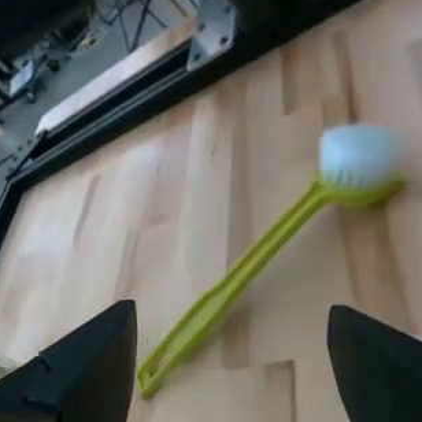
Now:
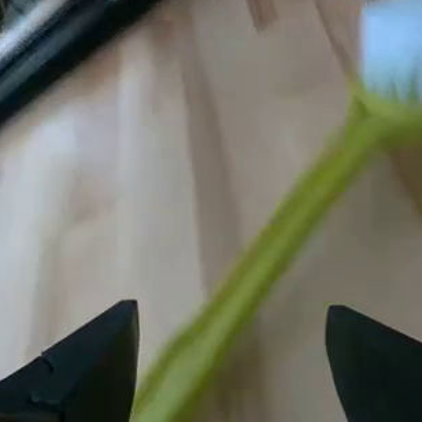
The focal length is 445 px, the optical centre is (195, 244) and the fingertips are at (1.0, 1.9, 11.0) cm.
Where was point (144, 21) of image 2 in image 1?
[215, 86]
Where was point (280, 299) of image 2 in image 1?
[263, 278]
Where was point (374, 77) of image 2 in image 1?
[324, 171]
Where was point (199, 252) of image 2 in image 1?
[225, 249]
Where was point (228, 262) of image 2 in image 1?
[241, 256]
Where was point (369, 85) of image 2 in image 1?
[322, 173]
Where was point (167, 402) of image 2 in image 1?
[194, 328]
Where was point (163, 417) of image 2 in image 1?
[190, 338]
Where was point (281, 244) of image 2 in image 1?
[266, 250]
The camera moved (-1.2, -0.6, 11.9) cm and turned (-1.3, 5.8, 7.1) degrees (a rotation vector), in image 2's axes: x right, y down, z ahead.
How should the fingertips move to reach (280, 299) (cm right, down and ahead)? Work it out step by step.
Match in image 1: (263, 278)
Lens distortion: small
Without the rotation = (263, 278) rotated by (1.3, -5.8, -7.1) degrees = (221, 262)
Parallax in x = 221 - 280 = -59 px
Pixels from centre = 221 - 195 = 26 px
Depth = (focal length * move right - pixels from centre * move ahead) / parallax = (445 * (-1.2) - 26 * 11.9) / (-59) = (-534 - 309.4) / (-59) = -843.4 / (-59) = 14.3 cm
Right of the camera = (x - centre x) * depth / focal length = (280 - 195) * 14.3 / 445 = 2.7 cm
Down from the camera = (y - centre y) * depth / focal length = (299 - 244) * 14.3 / 445 = 1.8 cm
From the fingertips = (right, down, depth) - fingertips = (2.7, 1.8, 14.3) - (1.0, 1.9, 11.0) = (1.7, -0.1, 3.3) cm
Between the fingers? no
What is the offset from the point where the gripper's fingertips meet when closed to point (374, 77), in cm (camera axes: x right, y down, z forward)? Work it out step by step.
Match in image 1: (324, 171)
Lens distortion: small
Without the rotation = (324, 171) rotated by (1.3, -5.8, -7.1) degrees = (267, 150)
Parallax in x = 267 - 374 = -107 px
Pixels from centre = 267 - 195 = 72 px
Depth = (focal length * move right - pixels from centre * move ahead) / parallax = (445 * (-1.2) - 72 * 11.9) / (-107) = (-534 - 856.8) / (-107) = -1390.8 / (-107) = 13.0 cm
Right of the camera = (x - centre x) * depth / focal length = (374 - 195) * 13.0 / 445 = 5.2 cm
Down from the camera = (y - centre y) * depth / focal length = (77 - 244) * 13.0 / 445 = -4.9 cm
From the fingertips = (right, down, depth) - fingertips = (5.2, -4.9, 13.0) - (1.0, 1.9, 11.0) = (4.2, -6.8, 2.0) cm
Between the fingers? no
